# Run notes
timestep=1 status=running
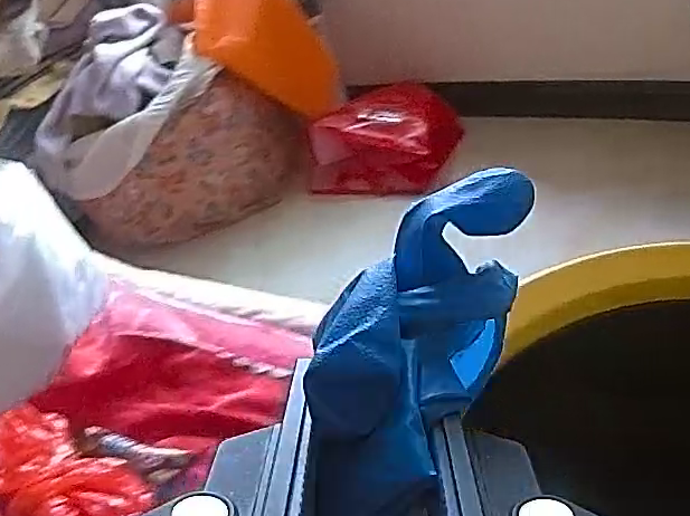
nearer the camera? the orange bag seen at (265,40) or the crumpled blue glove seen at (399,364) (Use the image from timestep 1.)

crumpled blue glove

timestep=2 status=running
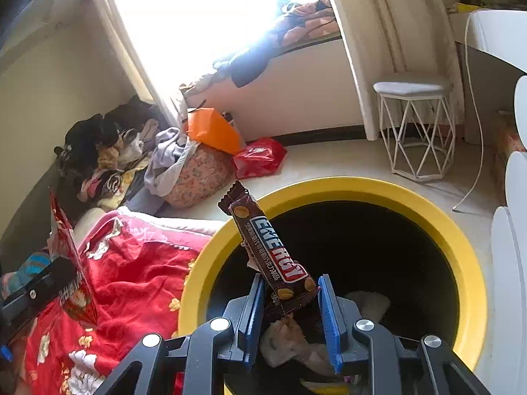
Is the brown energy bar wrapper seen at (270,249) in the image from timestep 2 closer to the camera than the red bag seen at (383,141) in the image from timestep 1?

Yes

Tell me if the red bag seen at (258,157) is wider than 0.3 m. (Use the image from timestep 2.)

Yes

